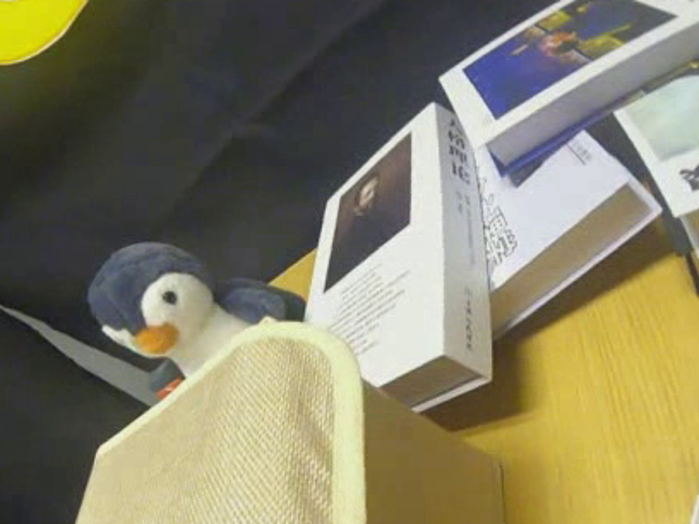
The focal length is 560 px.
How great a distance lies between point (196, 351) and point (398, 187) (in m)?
0.228

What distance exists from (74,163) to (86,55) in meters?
0.204

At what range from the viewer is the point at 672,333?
279 millimetres

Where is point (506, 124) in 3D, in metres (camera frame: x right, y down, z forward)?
(0.100, -0.107, 0.346)

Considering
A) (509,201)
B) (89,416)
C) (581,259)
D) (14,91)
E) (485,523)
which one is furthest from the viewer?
(89,416)

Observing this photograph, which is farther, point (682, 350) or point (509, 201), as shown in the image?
point (509, 201)

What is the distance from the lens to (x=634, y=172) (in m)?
0.279

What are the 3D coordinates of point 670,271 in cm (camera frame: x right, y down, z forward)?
(19.5, -0.8, 30.7)

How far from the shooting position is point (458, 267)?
12.64 inches

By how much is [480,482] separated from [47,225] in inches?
32.97

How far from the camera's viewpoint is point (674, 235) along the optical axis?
0.273 meters

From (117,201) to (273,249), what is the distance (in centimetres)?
25.3

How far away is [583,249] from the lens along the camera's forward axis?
304 mm

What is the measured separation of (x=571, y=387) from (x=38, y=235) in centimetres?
86.4

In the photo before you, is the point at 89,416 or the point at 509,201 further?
the point at 89,416

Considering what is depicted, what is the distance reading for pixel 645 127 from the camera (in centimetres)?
28.8

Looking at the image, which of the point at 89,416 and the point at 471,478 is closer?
the point at 471,478

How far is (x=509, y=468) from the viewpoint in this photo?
11.67 inches

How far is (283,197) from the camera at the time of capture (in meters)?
0.787

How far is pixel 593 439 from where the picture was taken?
0.271 m

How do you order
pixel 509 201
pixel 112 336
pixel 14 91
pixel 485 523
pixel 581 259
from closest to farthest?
pixel 485 523 < pixel 581 259 < pixel 509 201 < pixel 112 336 < pixel 14 91

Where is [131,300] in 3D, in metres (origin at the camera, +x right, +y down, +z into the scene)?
(-0.169, 0.029, 0.416)

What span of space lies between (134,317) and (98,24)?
1.555ft
